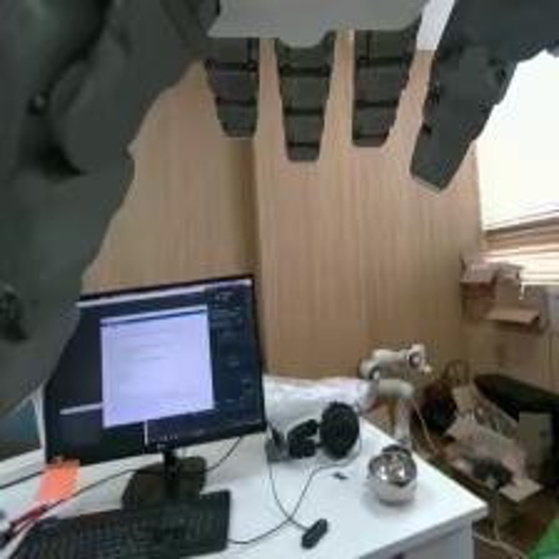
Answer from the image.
Which is closest to the camera between the monitor at [163, 370] and the shiny metal bowl? Reply in plain English.

The nearer to the camera, of the monitor at [163, 370] and the shiny metal bowl, is the shiny metal bowl.

How far does the keyboard lie from the point of view of this shot? Reply in plain English.

Measured from the camera, the keyboard is 0.709 metres away.

Determine the length of the monitor at [163, 370]. Reply in plain English.

The maximum extent of the monitor at [163, 370] is roughly 0.527 metres.

